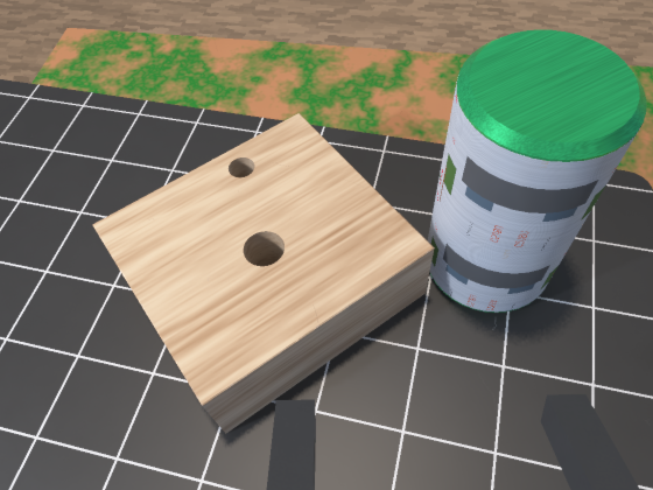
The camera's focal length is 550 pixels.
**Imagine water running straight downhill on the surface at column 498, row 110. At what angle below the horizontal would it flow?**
0 deg

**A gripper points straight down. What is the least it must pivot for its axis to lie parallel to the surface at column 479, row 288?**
0 deg

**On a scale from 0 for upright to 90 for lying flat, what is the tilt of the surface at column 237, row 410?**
0 deg

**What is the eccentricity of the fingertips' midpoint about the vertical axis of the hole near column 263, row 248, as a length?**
4.4 in

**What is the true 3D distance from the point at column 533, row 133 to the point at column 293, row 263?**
4.6 in

